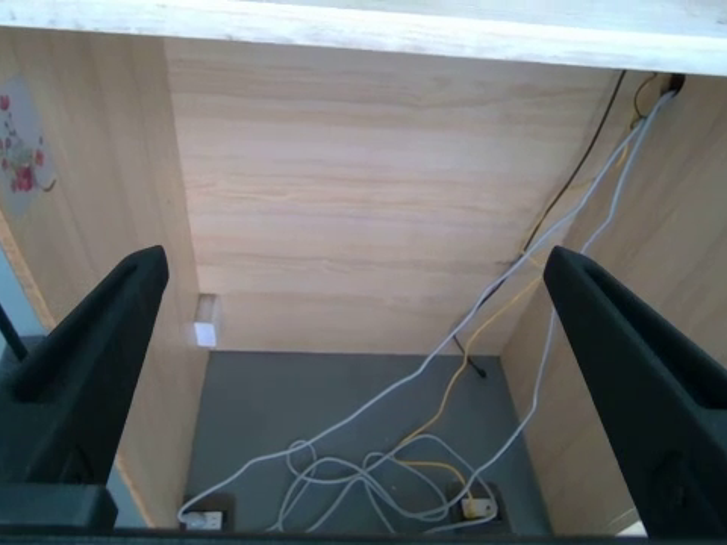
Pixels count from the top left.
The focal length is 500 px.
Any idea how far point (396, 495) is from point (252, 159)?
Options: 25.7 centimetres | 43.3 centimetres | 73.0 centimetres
73.0 centimetres
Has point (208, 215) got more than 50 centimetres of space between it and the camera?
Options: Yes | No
Yes
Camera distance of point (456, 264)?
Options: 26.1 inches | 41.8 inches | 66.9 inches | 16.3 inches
41.8 inches
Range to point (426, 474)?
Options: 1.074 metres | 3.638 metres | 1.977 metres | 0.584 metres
1.074 metres
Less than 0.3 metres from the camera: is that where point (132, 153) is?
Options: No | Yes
No
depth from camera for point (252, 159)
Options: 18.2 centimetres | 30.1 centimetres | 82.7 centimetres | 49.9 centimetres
82.7 centimetres
